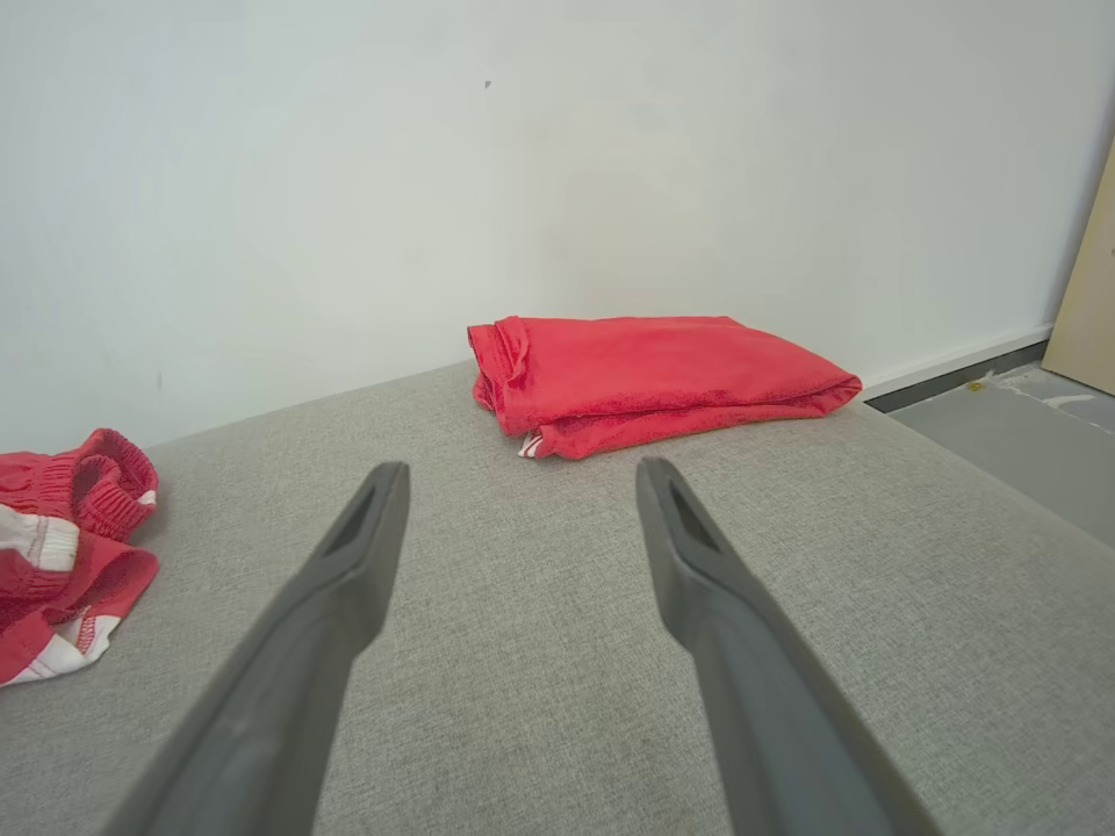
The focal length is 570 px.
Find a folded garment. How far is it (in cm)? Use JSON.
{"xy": [647, 375], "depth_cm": 34.0}
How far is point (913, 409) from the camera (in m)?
0.884
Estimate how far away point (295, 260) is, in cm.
53.9
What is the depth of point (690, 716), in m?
0.191
